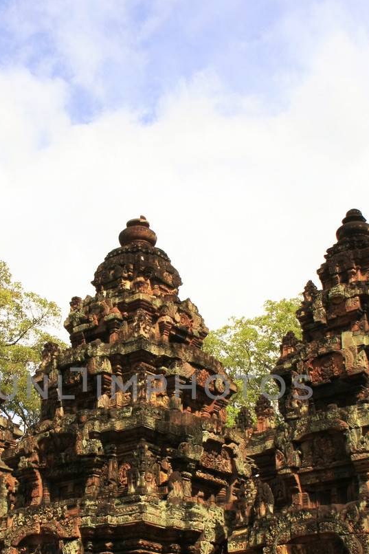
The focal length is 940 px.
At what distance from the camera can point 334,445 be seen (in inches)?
534

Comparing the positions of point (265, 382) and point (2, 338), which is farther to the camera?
point (2, 338)

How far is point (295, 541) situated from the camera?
41.3 feet

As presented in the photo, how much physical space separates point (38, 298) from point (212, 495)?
16881mm

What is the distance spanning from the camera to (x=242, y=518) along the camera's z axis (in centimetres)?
1359

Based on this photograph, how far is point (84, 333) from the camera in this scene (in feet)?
58.8

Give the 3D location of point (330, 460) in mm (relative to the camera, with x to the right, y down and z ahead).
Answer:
(2127, 2665, 13532)

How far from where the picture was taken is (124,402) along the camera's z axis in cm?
1607

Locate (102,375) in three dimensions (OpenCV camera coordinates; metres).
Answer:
(-1.47, 1.76, 16.63)

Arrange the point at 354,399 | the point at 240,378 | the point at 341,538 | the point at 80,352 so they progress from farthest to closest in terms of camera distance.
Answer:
the point at 240,378 → the point at 80,352 → the point at 354,399 → the point at 341,538

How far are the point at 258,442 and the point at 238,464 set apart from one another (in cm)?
279

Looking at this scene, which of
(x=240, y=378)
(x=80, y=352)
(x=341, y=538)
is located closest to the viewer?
(x=341, y=538)

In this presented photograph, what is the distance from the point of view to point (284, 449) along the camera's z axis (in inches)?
547

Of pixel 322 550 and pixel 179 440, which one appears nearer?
pixel 322 550

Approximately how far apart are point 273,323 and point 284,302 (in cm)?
75

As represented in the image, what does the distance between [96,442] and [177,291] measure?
4195 millimetres

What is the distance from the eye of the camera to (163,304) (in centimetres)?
1769

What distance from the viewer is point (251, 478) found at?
1616cm

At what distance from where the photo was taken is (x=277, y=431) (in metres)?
14.2

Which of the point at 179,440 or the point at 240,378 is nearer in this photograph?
the point at 179,440

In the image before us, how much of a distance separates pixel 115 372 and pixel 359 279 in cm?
457

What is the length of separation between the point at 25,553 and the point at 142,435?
111 inches

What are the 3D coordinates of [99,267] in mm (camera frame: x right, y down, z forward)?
(-1707, -179, 18844)
